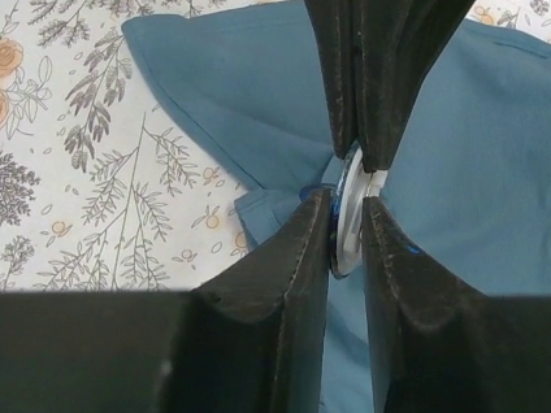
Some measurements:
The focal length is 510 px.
- What is the forward (approach-axis) distance from the jaw tips to the point at 503,139?
- The gripper's remaining advance to be level with the point at 503,139 is 17.2 centimeters.
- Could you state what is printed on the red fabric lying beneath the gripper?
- The fabric beneath the gripper is blue rather than red, and it appears plain, with no visible print.
- Tell me the gap between the fingertips and the point at 351,198.
- From the fingertips, the distance to the point at 351,198 comes to 1.3 centimeters.
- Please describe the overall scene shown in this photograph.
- Dark gripper fingers reach in from the top and bottom of the view and meet at a small, shiny object with a pale face, seen nearly edge-on. Beneath them lies a piece of plain blue fabric with stitched edges. The fabric rests on a light surface printed with leafy sprigs and orange flowers.
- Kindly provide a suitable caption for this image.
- Dark gripper fingers meet at a small, shiny object above blue fabric on a botanical-patterned surface.
